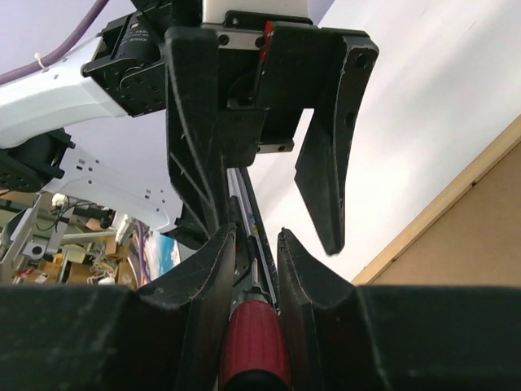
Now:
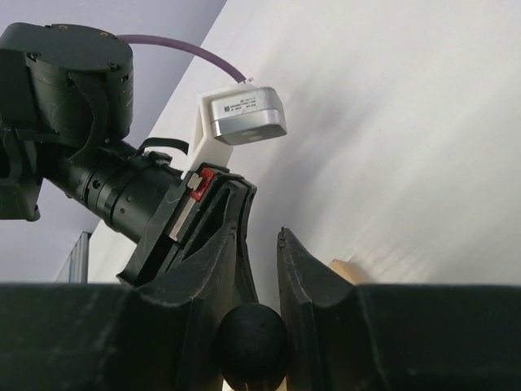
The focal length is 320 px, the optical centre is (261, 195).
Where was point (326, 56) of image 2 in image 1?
out of view
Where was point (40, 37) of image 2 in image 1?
out of view
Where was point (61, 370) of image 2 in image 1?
on the gripper
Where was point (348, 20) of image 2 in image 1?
out of view
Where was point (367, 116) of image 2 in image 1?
out of view
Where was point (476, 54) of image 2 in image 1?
out of view
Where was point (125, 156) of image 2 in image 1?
moved
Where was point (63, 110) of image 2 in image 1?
out of view
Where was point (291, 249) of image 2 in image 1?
on the gripper
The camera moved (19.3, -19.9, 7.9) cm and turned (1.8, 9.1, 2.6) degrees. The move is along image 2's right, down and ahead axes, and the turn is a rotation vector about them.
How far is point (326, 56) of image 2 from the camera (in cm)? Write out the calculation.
Match in image 1: out of view, so can't triangulate
Estimated depth ≈ 27.6 cm
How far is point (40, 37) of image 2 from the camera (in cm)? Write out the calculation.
Match in image 1: out of view, so can't triangulate
Estimated depth ≈ 16.5 cm
